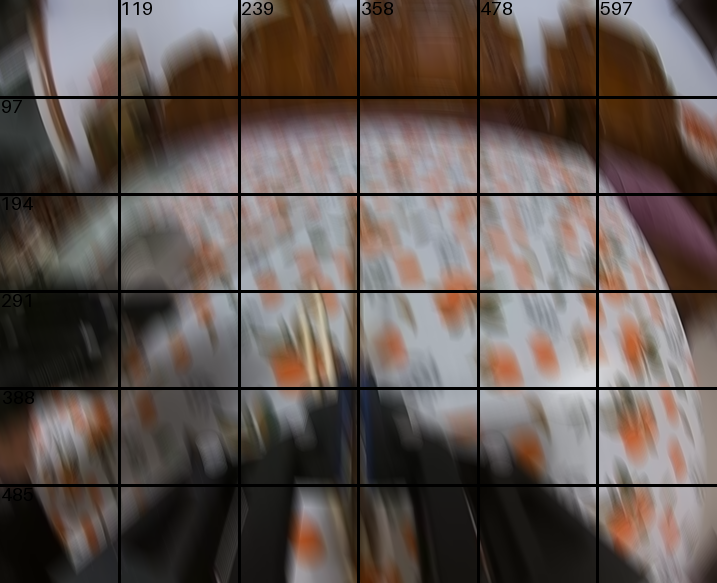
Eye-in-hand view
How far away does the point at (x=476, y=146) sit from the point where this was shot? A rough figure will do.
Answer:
The depth is 0.43 m.
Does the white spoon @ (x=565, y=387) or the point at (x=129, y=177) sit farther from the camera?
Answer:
The point at (x=129, y=177) is further away.
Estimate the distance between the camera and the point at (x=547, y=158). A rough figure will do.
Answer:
The depth is 0.39 m.
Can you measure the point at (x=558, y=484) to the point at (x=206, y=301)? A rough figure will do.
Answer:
They're about 0.30 m apart.
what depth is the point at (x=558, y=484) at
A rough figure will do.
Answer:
Its depth is about 0.11 m.
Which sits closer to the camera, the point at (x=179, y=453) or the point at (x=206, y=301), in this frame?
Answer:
That's the point at (x=179, y=453).
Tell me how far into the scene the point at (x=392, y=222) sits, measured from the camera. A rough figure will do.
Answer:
That's 0.28 m.
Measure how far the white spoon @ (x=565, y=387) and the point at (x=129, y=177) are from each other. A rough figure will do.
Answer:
Around 1.26 m.
